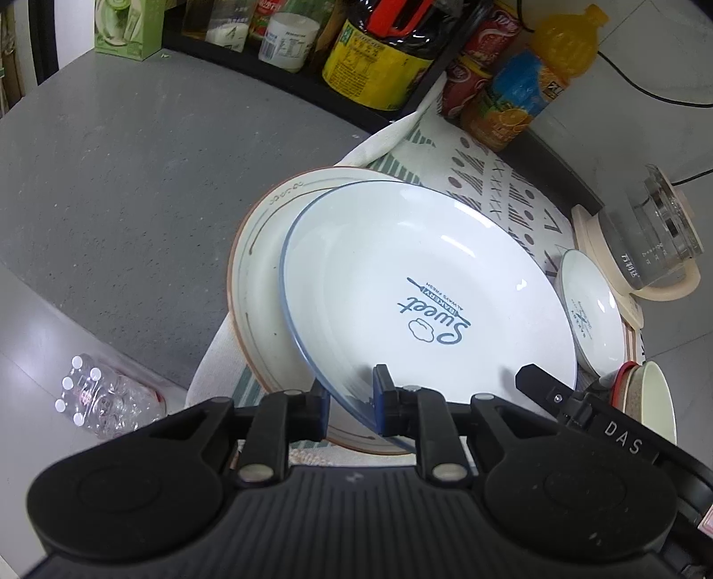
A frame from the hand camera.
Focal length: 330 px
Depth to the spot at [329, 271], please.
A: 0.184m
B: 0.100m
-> A
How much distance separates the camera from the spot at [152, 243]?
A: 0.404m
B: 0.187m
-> B
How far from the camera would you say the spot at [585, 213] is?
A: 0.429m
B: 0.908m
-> A
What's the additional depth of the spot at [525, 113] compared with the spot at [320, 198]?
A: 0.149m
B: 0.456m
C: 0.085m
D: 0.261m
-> A
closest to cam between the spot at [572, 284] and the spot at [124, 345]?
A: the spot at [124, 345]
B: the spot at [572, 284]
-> A
